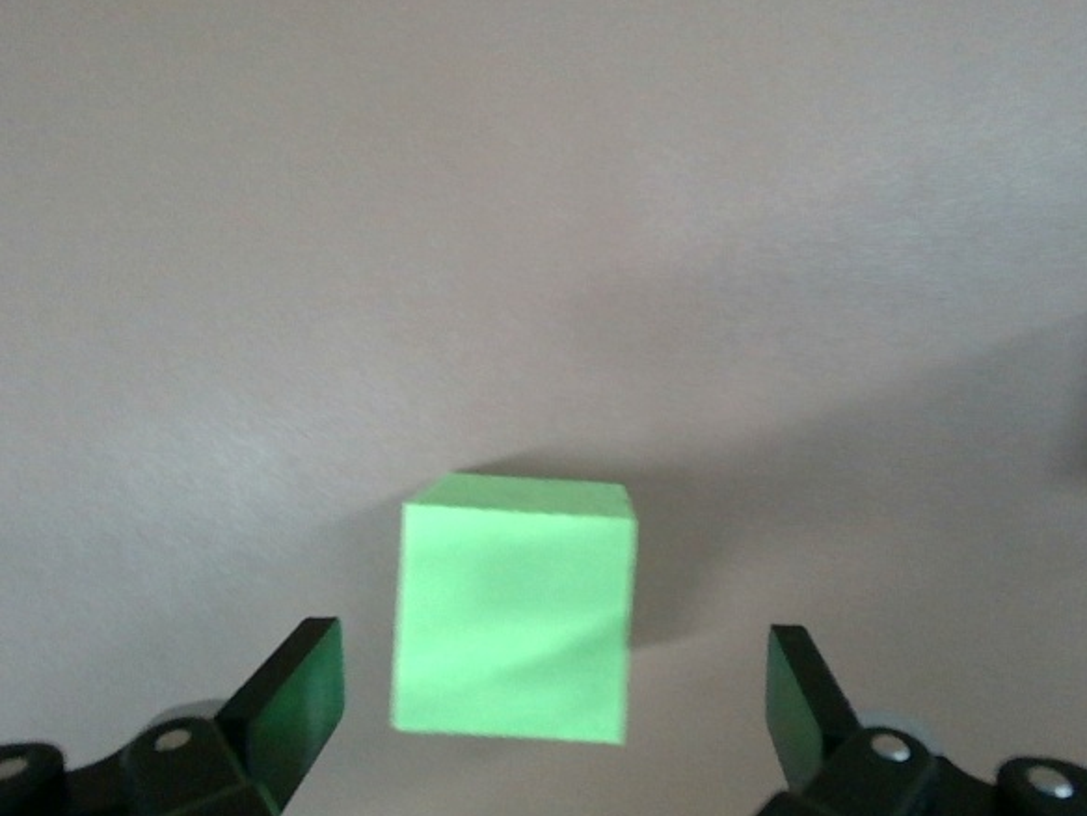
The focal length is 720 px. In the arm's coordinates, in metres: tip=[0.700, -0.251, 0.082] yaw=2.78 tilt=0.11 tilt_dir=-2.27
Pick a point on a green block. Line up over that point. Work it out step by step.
Green block: pixel (514, 589)
Spot straight below the gripper: (558, 629)
Offset right in the image ≈ -0.012 m
Offset up in the image ≈ 0.011 m
Image right, in the arm's axes = (cos(yaw), sin(yaw)) = (cos(2.78), sin(2.78)) = (-0.935, 0.354)
Image up, in the arm's axes = (-sin(yaw), cos(yaw)) = (-0.354, -0.935)
Move = offset right * image right + offset up * image up = -0.012 * (-0.935, 0.354) + 0.011 * (-0.354, -0.935) = (0.007, -0.015) m
New position = tip + move = (0.700, -0.251) + (0.007, -0.015) = (0.707, -0.266) m
Distance to move = sqrt(0.007^2 + (-0.015)^2) = 0.017 m
Lined up already (within 0.02 m)? 0.017 < 0.02, so yes
